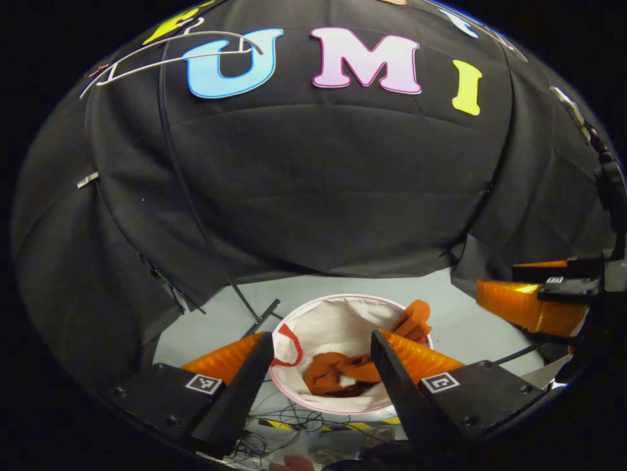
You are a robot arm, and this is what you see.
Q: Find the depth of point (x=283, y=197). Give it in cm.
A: ~68.0 centimeters
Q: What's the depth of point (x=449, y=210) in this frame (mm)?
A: ~742 millimeters
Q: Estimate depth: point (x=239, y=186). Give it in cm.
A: ~63.6 centimeters
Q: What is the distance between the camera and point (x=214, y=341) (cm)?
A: ~85.6 centimeters
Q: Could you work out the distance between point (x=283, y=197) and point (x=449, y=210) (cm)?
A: ~67.5 centimeters
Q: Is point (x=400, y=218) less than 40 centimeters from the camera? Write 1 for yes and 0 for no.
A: 0
